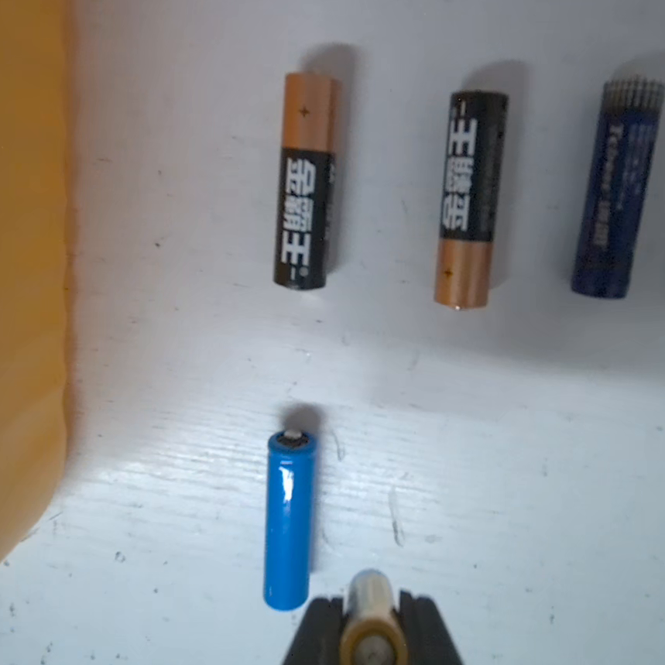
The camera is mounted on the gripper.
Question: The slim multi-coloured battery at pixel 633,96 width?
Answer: 12 millimetres

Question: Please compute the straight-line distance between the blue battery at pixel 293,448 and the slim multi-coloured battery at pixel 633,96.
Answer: 115 millimetres

